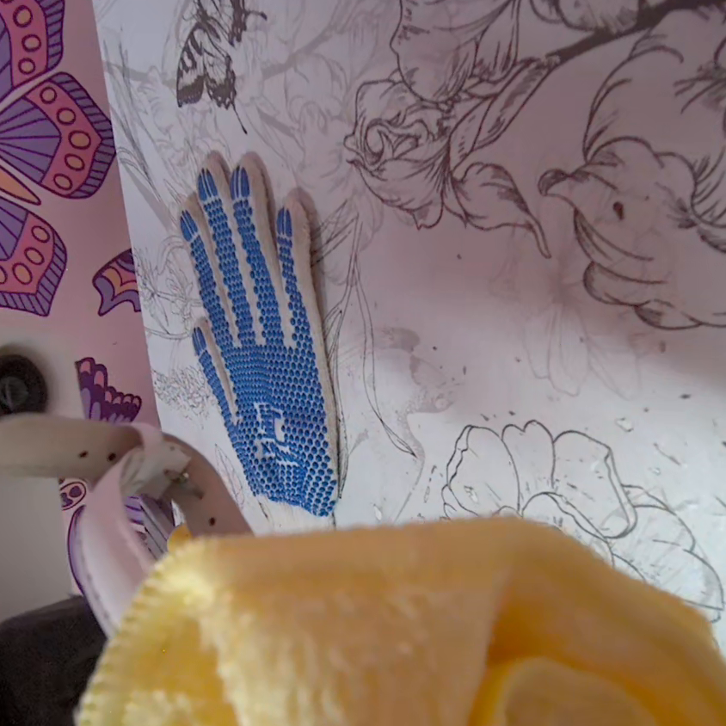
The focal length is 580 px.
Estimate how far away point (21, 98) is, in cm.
40.3
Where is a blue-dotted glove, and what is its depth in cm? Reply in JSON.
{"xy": [258, 328], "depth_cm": 29.7}
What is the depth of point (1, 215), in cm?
42.6
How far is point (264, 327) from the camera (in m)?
0.294
